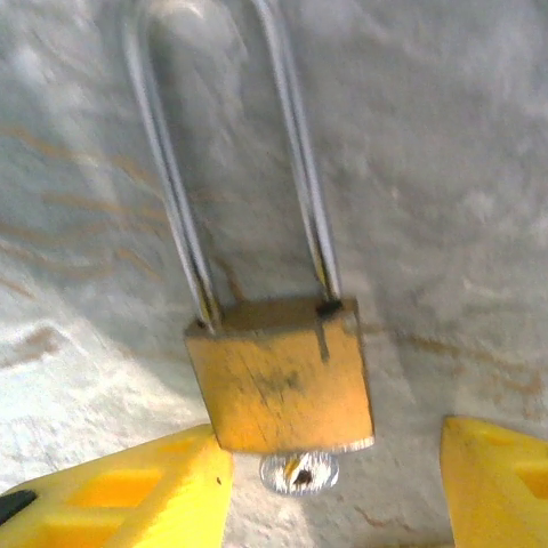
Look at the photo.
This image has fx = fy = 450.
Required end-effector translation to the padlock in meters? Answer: 0.010 m to the left, 0.028 m up and 0.009 m back
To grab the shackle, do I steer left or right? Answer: left
